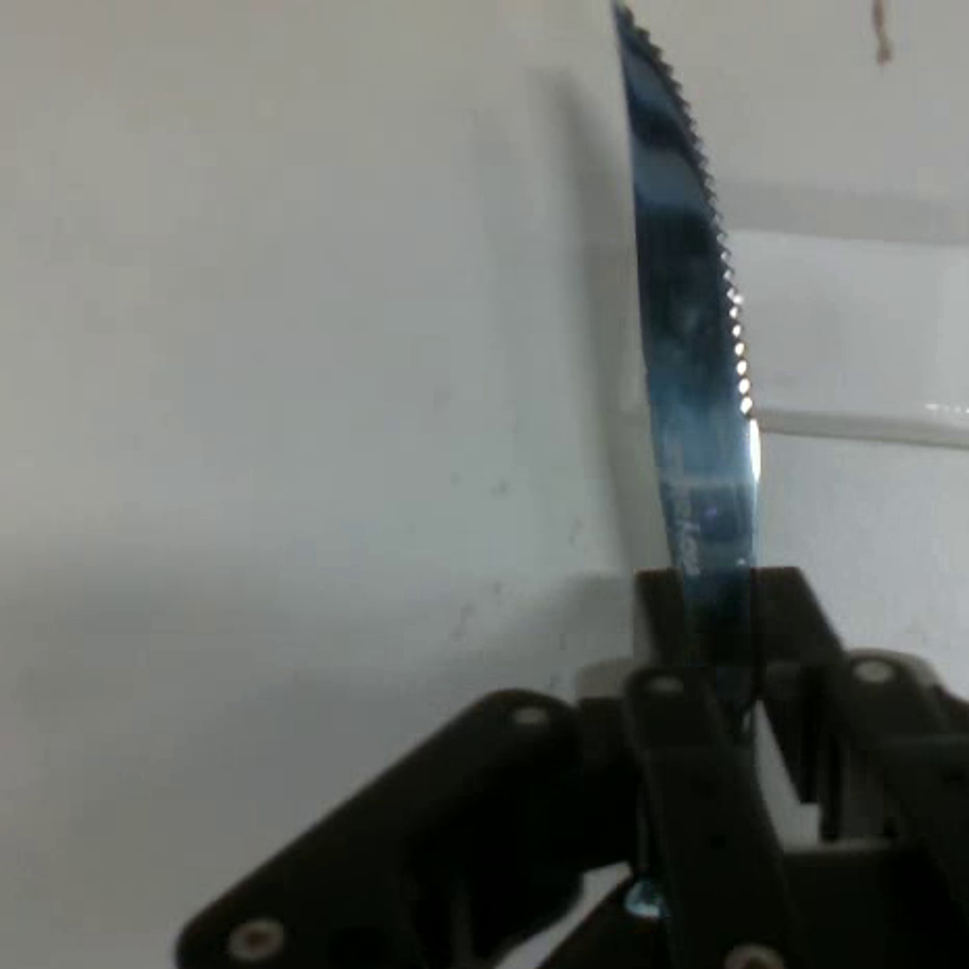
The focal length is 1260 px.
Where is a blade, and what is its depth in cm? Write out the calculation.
Position in the image: (705, 428)
Edge pixels: (646, 368), (745, 356)
Span in pixels = √((745 − 646)² + (368 − 356)²) = 100 px
Actual span ≈ 1.5 cm
Distance from the camera = focal length × actual span / span in pixels = 1260 × 1.5 / 100 = 18.9 cm
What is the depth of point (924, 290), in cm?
21.2
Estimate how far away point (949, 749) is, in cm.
12.3
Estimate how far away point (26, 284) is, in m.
0.241
